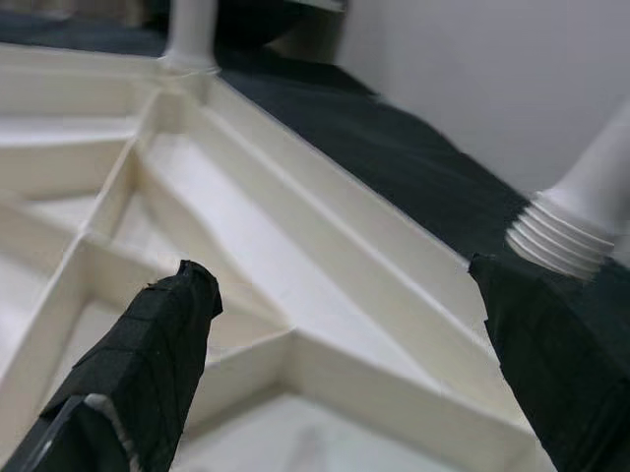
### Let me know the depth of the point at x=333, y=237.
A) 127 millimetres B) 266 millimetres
B

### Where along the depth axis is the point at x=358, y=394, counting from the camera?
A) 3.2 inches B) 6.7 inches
B

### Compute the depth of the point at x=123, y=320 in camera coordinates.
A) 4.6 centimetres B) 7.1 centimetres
B

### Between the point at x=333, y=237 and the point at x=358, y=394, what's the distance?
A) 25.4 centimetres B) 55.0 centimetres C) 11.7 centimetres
C

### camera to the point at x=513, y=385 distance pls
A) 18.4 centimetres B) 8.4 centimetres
B

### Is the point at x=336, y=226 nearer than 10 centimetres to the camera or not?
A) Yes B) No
B

